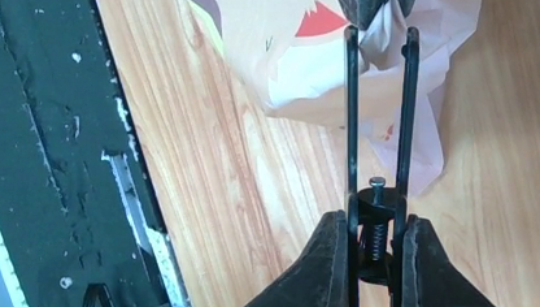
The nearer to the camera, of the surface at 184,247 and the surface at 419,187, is the surface at 419,187.
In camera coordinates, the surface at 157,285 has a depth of 383 mm.
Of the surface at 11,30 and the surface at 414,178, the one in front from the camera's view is the surface at 414,178.
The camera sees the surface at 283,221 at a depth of 343 mm.
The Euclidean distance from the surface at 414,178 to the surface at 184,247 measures 157 mm.
